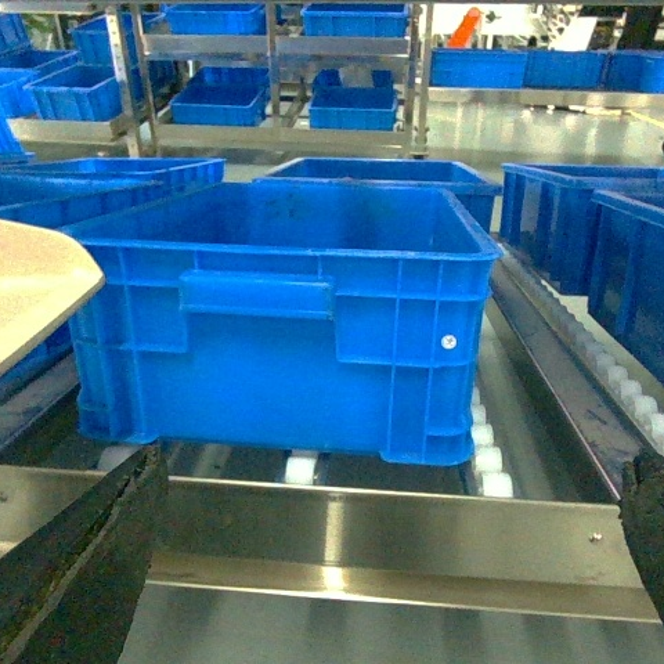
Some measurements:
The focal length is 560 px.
### L/R offset to the crate at pixel column 282, row 311 from the tips?
To be in line with the crate at pixel column 282, row 311, the fingertips should slide 0.05 m left.

### Is the white rollers at pixel column 486, row 448 leftward or rightward of the gripper?
To bring the tool in line with the white rollers at pixel column 486, row 448, nudge it right.

### How much further along its pointing direction must the tool tip go to reach the level of the crate at pixel column 282, row 311?
The fingertips would draw level with the crate at pixel column 282, row 311 after a forward move of 0.25 m.

